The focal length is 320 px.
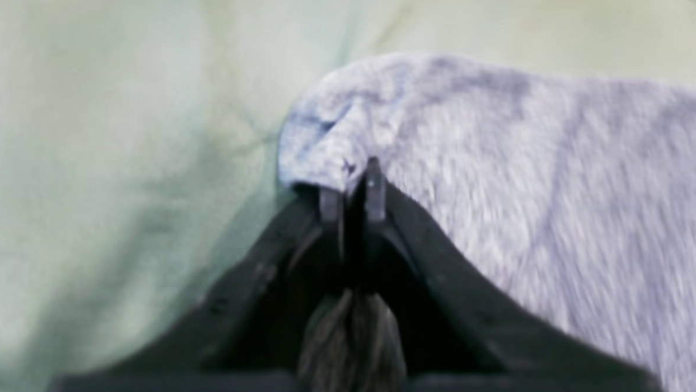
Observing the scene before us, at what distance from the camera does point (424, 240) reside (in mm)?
77

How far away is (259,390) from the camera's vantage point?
39 mm

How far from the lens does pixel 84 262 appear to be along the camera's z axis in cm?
9.7

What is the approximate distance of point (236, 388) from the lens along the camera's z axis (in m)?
0.039

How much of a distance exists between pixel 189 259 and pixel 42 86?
74 millimetres

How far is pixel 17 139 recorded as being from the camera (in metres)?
0.101

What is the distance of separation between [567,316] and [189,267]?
0.456 feet

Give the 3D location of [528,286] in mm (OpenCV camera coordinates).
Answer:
(68, 34, 118)

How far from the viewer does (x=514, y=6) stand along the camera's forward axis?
16.1cm

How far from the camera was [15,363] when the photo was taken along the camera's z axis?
8.9 centimetres

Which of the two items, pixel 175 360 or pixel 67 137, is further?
pixel 67 137

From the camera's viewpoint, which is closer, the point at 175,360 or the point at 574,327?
the point at 175,360

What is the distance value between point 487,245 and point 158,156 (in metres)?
0.121

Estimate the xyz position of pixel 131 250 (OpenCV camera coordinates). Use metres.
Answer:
(-0.068, 0.017, 0.101)

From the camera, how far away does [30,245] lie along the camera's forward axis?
0.096 metres

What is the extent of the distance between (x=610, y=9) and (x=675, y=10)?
0.047 metres

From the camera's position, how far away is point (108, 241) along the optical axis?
100 mm

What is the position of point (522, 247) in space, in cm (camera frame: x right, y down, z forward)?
(6.7, 2.0, 12.0)

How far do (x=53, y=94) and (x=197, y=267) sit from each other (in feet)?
0.243

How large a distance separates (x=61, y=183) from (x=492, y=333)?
12.7cm
